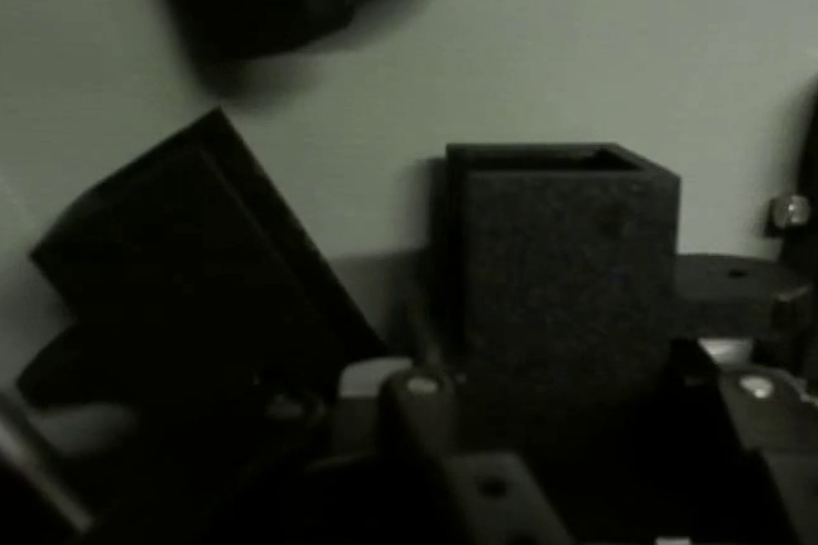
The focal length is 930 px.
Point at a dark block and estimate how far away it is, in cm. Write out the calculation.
Pixel: (563, 211)
Opposite edges: (455, 296), (673, 296)
Size in pixels = 673 - 455 = 218 px
Actual size ≈ 3.4 cm
Depth = focal length × actual size / size in pixels = 930 × 3.4 / 218 = 14.5 cm
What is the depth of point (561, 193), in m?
0.141
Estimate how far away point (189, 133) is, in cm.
15.4
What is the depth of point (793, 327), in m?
0.152
